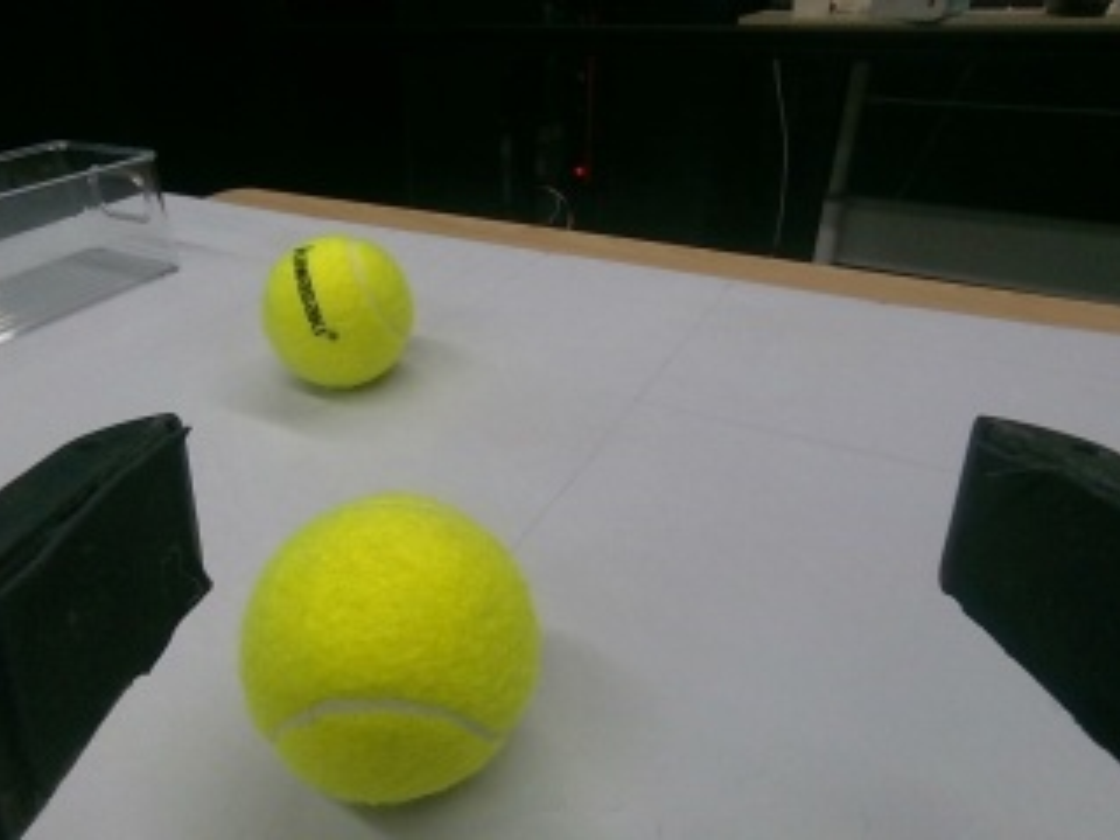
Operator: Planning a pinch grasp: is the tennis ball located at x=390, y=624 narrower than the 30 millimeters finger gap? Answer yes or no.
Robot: No
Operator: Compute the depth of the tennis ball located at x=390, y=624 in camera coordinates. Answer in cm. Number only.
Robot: 14
